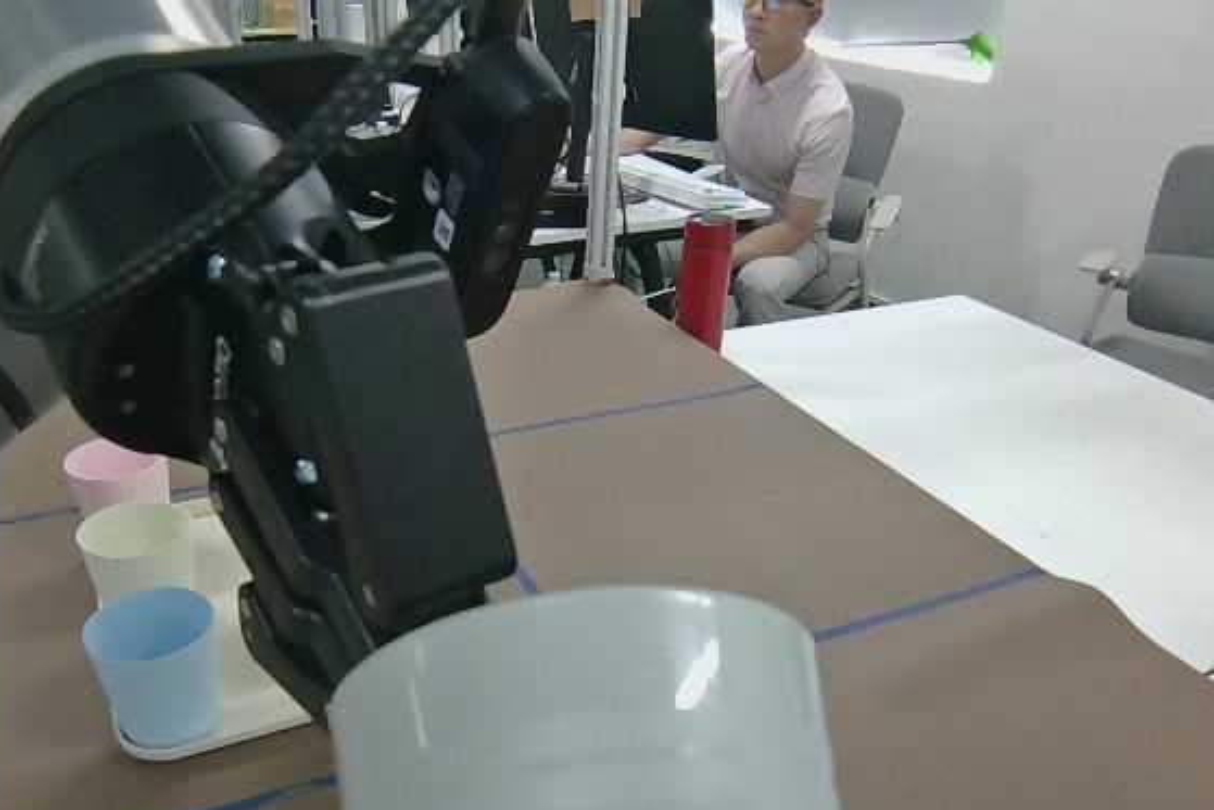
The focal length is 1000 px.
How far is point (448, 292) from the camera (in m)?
0.205
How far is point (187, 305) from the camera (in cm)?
23.7
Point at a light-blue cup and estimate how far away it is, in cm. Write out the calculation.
Pixel: (153, 646)
Endpoints: (139, 591), (177, 745)
Size in the image = √((177 − 139)² + (745 − 591)²) = 159 px
Physical size ≈ 10.0 cm
Depth = focal length × physical size ÷ size in the image = 1000 × 10.0 ÷ 159 = 62.9 cm
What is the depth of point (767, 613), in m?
0.153
